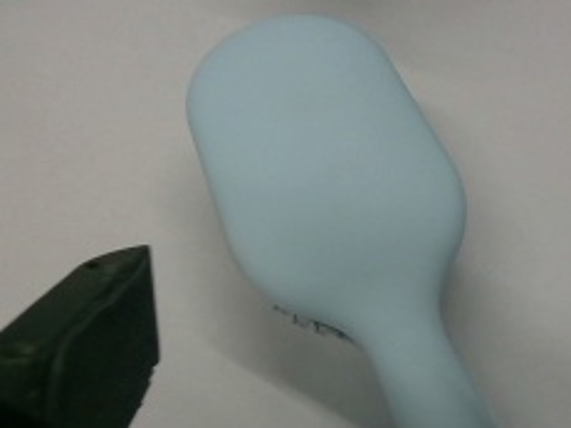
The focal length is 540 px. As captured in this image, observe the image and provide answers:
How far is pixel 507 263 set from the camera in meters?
0.171

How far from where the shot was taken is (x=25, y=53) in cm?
29.7

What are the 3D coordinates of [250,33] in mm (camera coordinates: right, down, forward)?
(-12, -64, 195)

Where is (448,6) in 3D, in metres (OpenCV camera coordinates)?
(0.079, -0.100, 0.257)

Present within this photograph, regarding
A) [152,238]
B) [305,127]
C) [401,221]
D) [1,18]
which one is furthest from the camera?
[1,18]

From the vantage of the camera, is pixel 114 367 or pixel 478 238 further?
pixel 478 238

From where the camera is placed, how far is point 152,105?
0.253 metres

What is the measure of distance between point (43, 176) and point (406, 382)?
18.1cm

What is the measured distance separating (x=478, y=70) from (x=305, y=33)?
85 mm

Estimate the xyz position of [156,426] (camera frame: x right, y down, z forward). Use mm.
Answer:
(-38, 64, 162)

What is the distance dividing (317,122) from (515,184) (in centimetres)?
7.8

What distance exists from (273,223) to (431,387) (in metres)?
0.060

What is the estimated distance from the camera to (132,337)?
8.4 centimetres

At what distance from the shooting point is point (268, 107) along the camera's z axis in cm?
17.3

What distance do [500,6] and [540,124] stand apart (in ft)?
0.260

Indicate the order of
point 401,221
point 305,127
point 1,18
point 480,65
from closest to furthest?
1. point 401,221
2. point 305,127
3. point 480,65
4. point 1,18

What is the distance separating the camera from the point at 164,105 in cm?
25.1

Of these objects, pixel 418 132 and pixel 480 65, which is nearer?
pixel 418 132

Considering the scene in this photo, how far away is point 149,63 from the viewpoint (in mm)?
272

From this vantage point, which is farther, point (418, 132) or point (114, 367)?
point (418, 132)

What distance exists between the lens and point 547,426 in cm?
14.0

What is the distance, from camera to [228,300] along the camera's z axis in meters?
0.183
